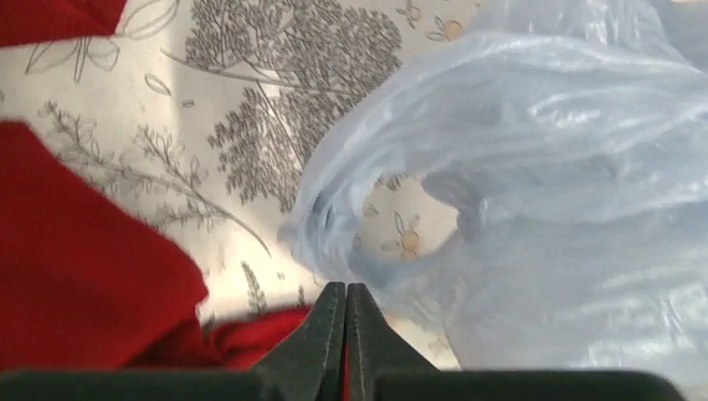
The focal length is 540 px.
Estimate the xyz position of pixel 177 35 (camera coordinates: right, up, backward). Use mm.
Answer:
(-57, 53, -172)

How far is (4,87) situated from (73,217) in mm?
47

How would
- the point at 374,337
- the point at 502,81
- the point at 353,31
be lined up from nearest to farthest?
the point at 374,337 → the point at 502,81 → the point at 353,31

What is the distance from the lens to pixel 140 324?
0.149 m

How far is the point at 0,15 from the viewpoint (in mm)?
134

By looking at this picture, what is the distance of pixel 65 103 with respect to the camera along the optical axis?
0.157 meters

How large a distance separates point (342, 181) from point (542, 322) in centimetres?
7.9

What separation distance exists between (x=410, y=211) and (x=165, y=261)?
0.121m

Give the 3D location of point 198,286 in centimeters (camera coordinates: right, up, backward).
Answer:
(-4.9, -2.7, -16.6)

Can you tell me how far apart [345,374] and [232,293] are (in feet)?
0.379

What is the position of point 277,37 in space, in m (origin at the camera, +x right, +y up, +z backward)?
(-0.027, 0.058, -0.193)

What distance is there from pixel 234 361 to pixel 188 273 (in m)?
0.045

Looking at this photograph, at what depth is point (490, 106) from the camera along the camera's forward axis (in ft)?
0.537

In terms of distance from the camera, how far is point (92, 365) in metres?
0.139

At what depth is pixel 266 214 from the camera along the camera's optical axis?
0.200 meters

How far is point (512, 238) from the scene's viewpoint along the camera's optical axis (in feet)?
0.568

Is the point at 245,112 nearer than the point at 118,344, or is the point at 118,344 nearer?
the point at 118,344

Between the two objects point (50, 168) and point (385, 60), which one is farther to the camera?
point (385, 60)

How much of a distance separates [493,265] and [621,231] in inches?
1.69

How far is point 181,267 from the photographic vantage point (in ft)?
0.515

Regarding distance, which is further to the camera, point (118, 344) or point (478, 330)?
point (478, 330)

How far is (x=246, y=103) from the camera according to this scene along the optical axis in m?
0.189

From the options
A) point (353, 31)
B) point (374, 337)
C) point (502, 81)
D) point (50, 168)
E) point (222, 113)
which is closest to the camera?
point (374, 337)
